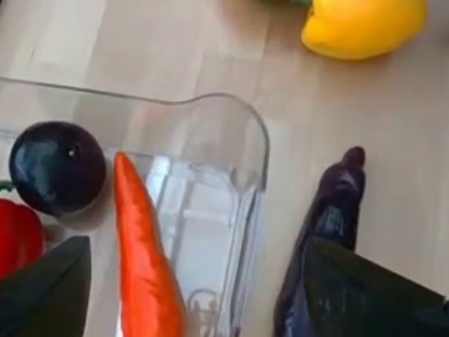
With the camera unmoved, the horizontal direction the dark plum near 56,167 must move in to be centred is right.
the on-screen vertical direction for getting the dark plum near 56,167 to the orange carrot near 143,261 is down
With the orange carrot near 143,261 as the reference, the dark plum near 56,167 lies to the left in the picture.
